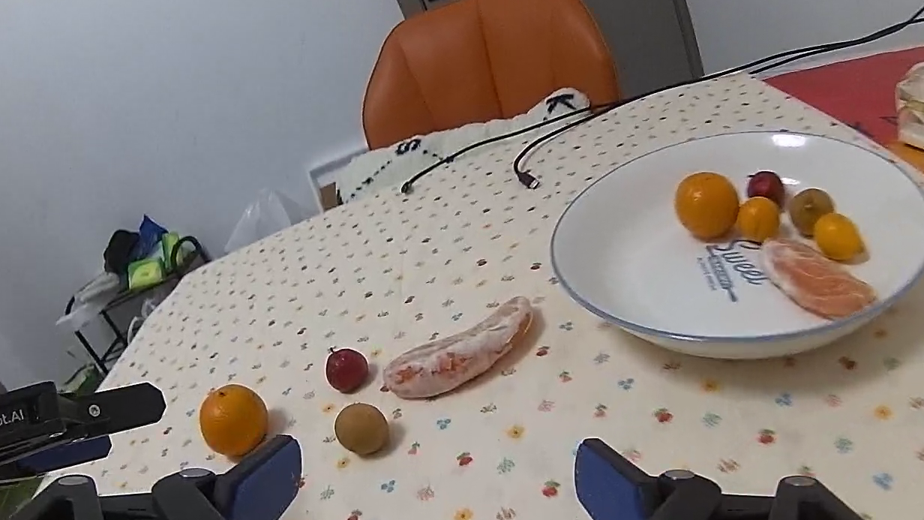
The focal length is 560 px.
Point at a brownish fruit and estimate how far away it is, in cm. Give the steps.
Location: (359, 426)
Opposite edges: (342, 409), (381, 448)
Size in pixels = sqrt((381 - 342)**2 + (448 - 409)**2) = 55 px
Physical size ~ 2.7 cm
Depth = focal length * physical size / size in pixels = 560 * 2.7 / 55 = 27.5 cm
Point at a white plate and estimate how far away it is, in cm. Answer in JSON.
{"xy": [622, 253], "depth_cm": 30.8}
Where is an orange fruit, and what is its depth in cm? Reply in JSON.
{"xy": [234, 416], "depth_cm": 29.8}
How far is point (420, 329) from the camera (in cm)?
35.0
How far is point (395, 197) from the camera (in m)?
0.580
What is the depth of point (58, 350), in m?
2.229
